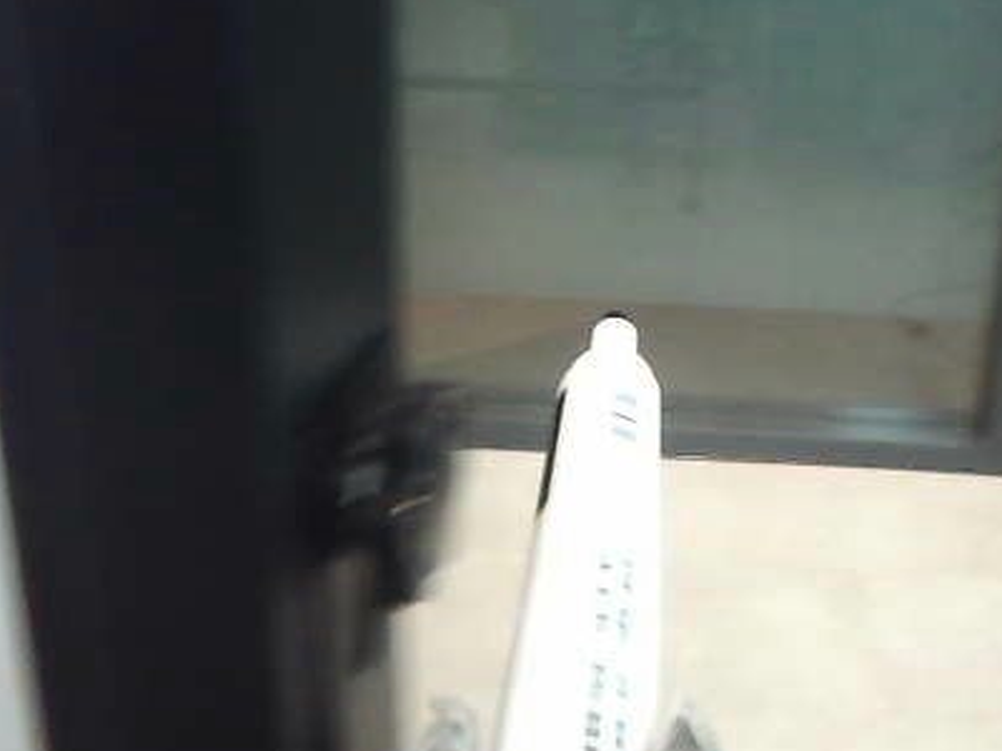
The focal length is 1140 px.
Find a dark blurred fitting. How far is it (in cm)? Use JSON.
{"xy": [369, 484], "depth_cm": 11.7}
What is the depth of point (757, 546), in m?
1.67
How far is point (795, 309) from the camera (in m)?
1.76
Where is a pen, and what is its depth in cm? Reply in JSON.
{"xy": [589, 584], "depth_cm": 11.4}
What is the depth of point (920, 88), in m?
1.65
